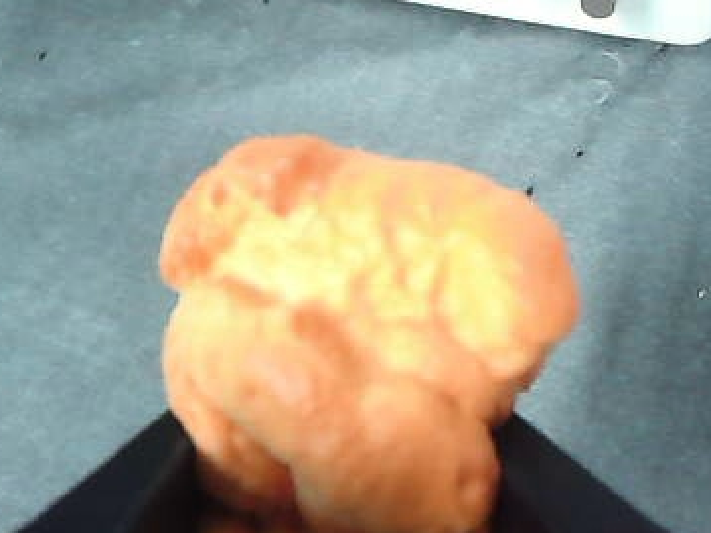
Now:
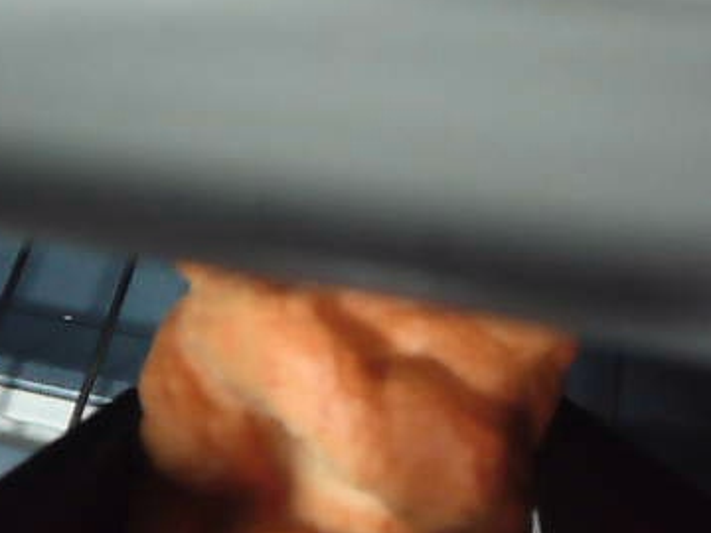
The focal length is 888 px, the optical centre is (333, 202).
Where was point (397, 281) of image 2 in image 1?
out of view
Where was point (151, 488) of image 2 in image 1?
on the gripper
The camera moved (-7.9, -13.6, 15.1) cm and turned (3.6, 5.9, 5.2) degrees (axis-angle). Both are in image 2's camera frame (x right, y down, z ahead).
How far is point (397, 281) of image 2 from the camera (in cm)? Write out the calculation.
Match in image 1: out of view, so can't triangulate
Estimated depth: about 10.2 cm
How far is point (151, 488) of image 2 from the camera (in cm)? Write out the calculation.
Match in image 1: it moves with the camera, so can't triangulate
Estimated depth: about 10.0 cm
